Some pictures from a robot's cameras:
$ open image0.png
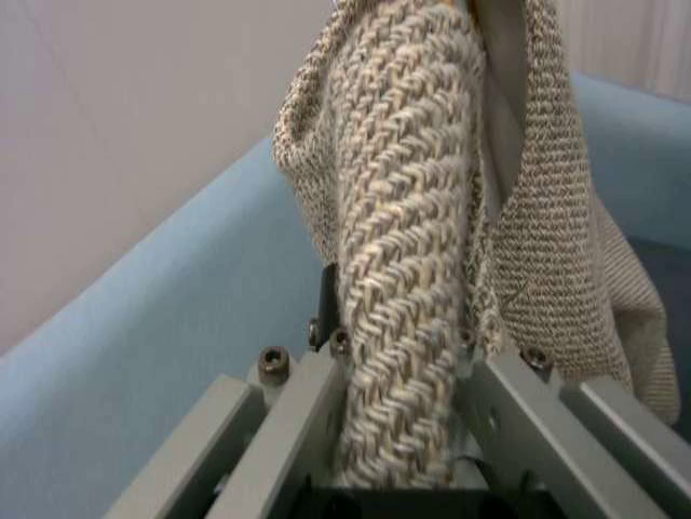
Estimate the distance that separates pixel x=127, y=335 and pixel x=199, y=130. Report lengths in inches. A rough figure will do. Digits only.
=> 11
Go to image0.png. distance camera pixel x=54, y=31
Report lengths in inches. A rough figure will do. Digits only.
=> 18
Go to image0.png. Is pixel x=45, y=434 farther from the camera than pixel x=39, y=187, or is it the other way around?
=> pixel x=39, y=187
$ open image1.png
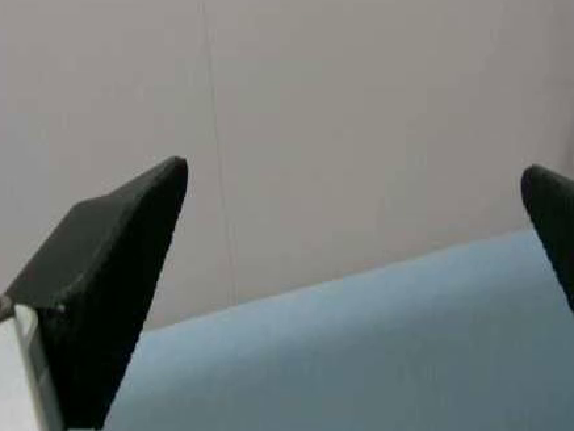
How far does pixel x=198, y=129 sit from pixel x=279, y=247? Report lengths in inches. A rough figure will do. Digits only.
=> 7
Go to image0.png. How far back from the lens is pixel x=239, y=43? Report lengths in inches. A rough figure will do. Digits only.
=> 24
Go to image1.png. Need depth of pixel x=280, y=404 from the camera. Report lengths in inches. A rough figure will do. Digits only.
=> 21
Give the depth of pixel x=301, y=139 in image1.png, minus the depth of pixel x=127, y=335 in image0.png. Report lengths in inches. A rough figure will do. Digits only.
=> 9
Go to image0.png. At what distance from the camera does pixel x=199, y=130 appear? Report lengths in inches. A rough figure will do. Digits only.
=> 23
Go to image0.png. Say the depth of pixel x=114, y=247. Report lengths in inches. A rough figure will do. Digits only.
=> 21
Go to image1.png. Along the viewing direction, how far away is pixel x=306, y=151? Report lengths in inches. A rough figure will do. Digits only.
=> 26
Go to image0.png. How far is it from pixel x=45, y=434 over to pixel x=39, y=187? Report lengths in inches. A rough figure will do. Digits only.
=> 9
